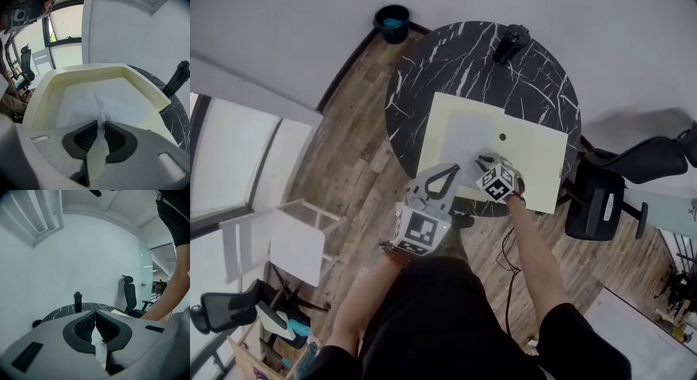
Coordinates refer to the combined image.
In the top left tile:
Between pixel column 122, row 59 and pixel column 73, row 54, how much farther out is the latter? Just about 25.9 cm.
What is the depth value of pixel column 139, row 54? 69.4 cm from the camera.
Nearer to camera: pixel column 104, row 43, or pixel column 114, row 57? Closer: pixel column 104, row 43
